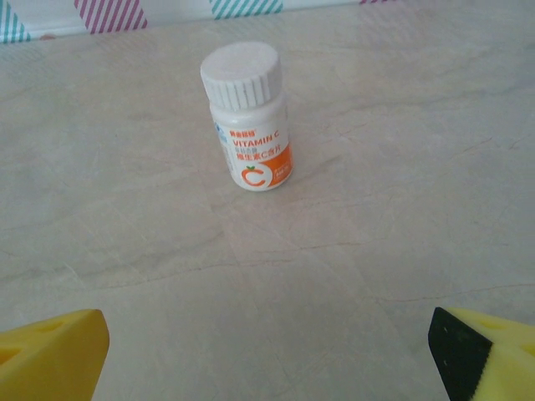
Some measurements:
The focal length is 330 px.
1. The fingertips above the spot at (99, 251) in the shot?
Nope.
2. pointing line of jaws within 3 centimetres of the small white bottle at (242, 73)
nope
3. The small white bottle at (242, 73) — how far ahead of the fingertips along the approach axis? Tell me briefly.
The small white bottle at (242, 73) is 10.5 centimetres ahead.
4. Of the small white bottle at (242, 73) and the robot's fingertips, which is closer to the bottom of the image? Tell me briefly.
The robot's fingertips are closer to the bottom edge than the small white bottle at (242, 73).
